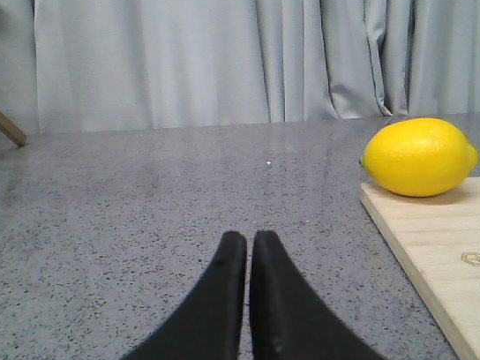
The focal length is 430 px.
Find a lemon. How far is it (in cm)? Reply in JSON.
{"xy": [419, 156], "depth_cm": 34.7}
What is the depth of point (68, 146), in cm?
64.1
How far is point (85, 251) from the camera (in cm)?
35.2
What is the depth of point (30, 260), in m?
0.342
